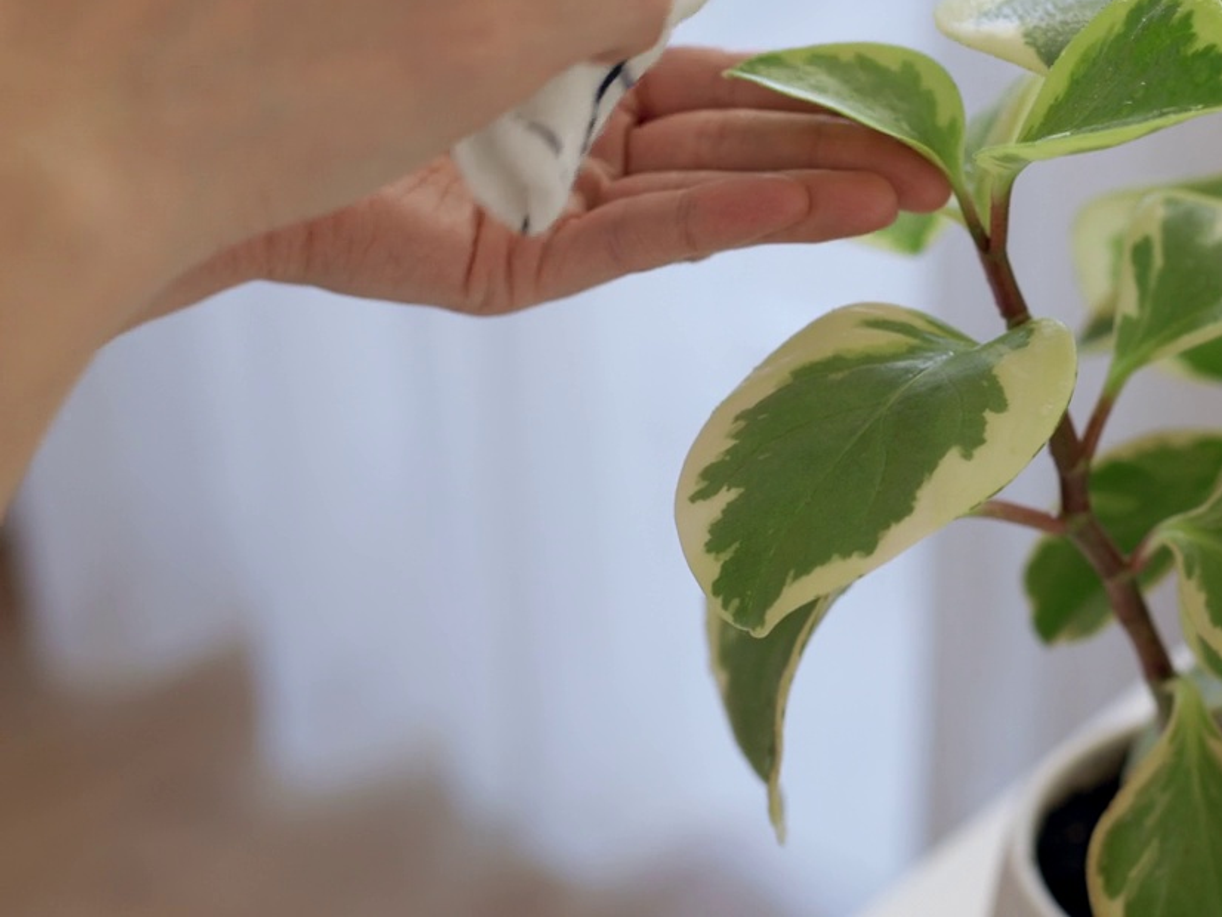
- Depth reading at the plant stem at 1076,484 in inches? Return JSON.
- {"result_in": 21.1}
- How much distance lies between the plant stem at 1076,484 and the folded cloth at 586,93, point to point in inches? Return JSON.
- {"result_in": 5.2}
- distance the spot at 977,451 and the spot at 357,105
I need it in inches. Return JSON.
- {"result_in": 5.2}
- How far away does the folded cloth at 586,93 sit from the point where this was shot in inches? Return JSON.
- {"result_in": 19.7}
